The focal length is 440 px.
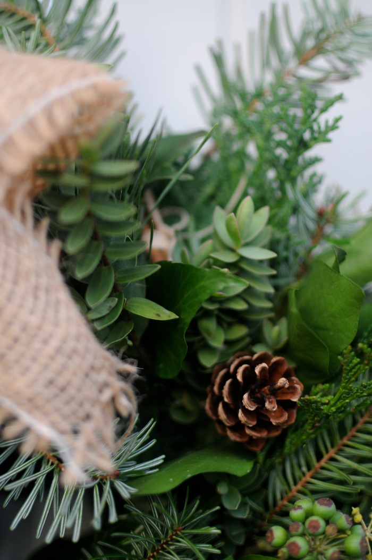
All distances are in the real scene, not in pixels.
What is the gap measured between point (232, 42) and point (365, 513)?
1.67ft

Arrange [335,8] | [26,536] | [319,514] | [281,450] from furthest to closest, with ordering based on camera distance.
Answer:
[335,8], [26,536], [281,450], [319,514]

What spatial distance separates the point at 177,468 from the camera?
255 mm

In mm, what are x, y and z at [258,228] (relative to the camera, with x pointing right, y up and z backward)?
(50, 35, -302)

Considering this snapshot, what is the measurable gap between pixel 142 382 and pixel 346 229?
23 cm

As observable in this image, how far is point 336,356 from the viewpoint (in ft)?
0.88

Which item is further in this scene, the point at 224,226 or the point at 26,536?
the point at 26,536

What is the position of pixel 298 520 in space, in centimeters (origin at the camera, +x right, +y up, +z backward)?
(6, -13, -24)

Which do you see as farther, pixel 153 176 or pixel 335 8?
pixel 335 8

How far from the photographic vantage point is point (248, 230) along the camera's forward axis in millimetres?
301

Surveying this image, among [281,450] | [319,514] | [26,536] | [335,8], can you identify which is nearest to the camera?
[319,514]

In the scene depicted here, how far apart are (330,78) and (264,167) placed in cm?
14

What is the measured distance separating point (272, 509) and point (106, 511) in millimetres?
131

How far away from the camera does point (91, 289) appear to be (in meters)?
0.22

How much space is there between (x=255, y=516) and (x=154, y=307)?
166 millimetres

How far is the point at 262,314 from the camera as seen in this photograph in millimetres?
312

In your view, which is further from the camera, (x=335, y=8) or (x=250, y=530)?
(x=335, y=8)

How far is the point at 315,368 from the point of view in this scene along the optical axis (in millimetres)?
281

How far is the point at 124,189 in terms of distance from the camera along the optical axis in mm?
268

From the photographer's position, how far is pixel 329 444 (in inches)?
11.1

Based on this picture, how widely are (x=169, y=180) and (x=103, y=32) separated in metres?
0.13

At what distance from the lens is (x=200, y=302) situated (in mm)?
245

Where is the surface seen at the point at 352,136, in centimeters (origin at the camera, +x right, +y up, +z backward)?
(20, 17, -53)
